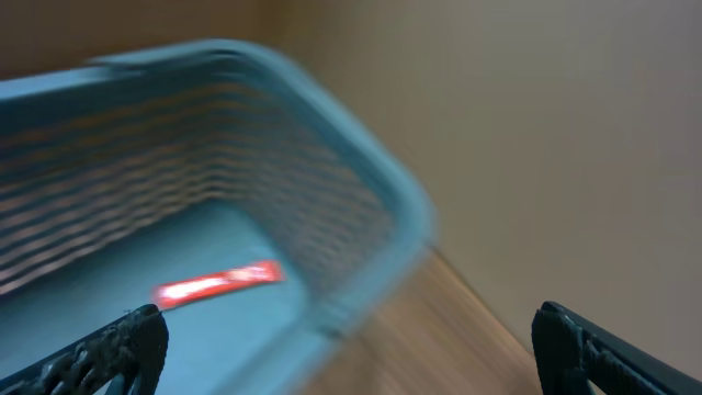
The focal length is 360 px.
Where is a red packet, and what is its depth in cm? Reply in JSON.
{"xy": [173, 294], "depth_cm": 44.5}
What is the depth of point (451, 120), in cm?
55.7
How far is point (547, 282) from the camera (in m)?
0.56
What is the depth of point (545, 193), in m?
0.51
